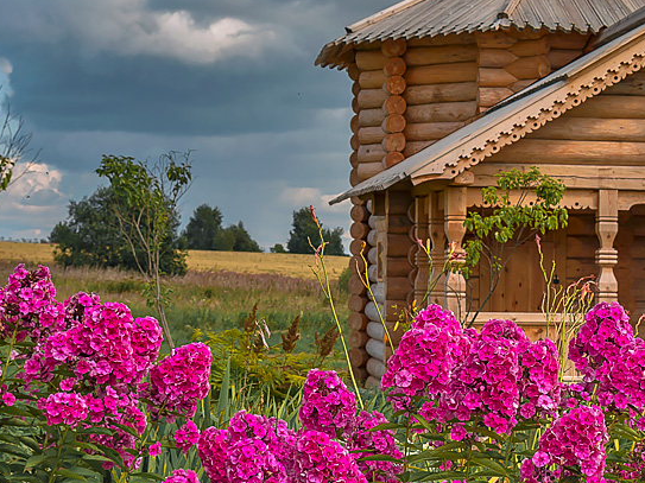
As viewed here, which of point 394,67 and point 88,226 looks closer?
point 394,67

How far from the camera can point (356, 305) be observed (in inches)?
831

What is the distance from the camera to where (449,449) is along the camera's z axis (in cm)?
377

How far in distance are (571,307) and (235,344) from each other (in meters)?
3.76

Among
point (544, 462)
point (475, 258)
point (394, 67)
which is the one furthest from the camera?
point (394, 67)

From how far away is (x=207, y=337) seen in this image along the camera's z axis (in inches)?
513

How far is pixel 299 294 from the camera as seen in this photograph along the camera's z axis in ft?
120

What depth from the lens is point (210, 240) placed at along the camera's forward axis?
2869 inches

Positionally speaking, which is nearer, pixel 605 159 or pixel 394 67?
pixel 605 159

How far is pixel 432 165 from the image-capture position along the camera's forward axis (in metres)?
13.7

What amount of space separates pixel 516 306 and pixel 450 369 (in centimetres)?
1417

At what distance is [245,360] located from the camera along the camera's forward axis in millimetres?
11812

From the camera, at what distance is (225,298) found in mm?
33882

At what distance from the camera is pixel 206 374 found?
417 centimetres

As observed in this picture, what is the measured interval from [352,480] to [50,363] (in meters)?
1.15

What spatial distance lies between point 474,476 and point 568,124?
11.1 m

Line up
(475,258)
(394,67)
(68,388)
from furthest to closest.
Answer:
(394,67)
(475,258)
(68,388)

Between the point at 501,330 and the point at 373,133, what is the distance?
56.2 ft

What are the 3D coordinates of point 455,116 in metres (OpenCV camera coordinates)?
(2.19, -2.05, 19.24)

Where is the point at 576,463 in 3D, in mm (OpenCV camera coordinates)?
(748, 652, 3463)

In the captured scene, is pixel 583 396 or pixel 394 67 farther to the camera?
pixel 394 67

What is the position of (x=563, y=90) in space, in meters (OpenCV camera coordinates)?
(2.85, -1.78, 13.62)

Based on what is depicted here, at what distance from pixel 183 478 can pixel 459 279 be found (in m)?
8.99
